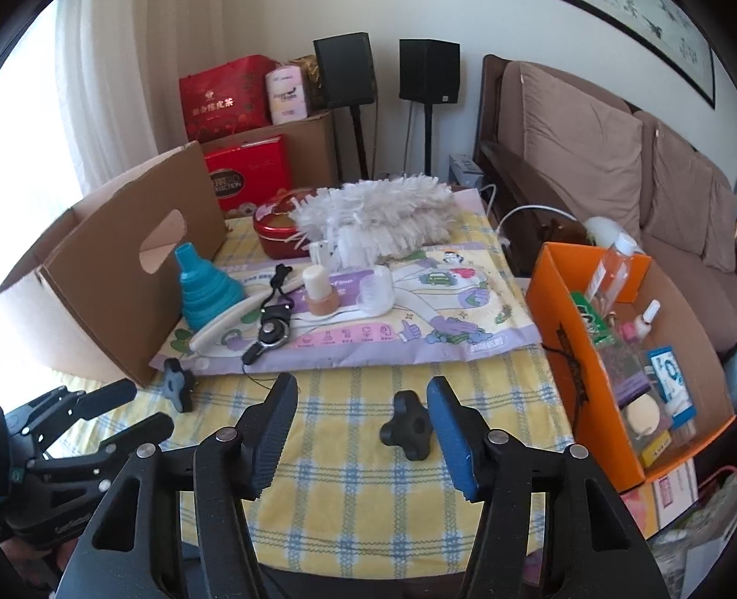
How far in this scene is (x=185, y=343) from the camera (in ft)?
0.73

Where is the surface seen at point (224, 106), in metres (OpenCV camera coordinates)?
(-0.361, -0.493, 0.540)

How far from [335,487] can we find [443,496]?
0.07m

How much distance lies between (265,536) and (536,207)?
1.908ft

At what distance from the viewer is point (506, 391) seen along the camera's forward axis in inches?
7.31

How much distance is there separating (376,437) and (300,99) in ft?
2.56

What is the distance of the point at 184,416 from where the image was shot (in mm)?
178

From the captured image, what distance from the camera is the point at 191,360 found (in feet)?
0.67

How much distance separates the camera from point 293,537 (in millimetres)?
119

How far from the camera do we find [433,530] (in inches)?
4.79

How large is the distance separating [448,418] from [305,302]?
16.6 centimetres

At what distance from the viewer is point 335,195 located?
0.804 ft

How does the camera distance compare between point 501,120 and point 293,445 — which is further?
point 501,120

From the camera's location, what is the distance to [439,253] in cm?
28.3

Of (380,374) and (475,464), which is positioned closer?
(475,464)

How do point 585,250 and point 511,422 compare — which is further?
point 585,250

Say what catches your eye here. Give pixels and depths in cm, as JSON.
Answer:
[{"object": "purple printed pack", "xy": [417, 321], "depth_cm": 20.4}, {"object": "orange box", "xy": [576, 331], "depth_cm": 22.7}, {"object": "lanyard", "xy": [272, 326], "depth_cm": 19.7}, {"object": "small bottle", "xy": [321, 293], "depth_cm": 20.3}]

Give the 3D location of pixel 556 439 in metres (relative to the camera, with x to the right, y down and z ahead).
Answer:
(0.132, 0.097, 0.151)
